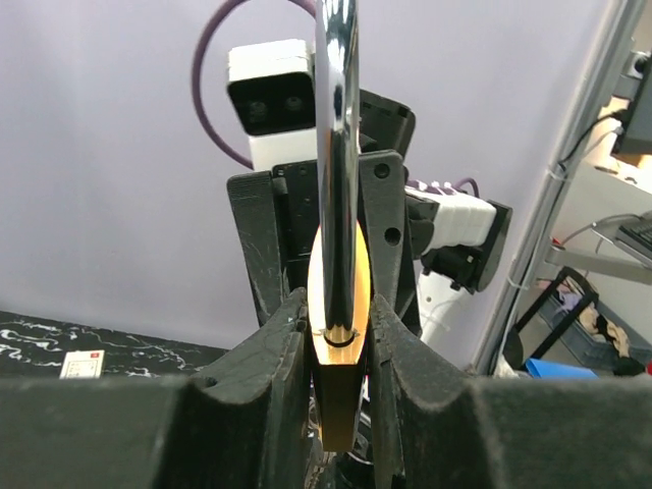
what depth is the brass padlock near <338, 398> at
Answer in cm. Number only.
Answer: 10.8
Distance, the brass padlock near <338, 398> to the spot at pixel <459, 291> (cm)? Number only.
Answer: 49.7
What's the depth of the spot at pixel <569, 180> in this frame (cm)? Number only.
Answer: 71.0
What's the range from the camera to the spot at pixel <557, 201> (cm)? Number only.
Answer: 72.8
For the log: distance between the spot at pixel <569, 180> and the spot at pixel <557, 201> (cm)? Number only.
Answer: 3.9
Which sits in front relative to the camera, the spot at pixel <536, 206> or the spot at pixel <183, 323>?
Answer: spot at pixel <536, 206>
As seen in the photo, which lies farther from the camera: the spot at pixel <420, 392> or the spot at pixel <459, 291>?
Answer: spot at pixel <459, 291>
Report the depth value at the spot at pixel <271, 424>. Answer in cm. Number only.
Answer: 7.1
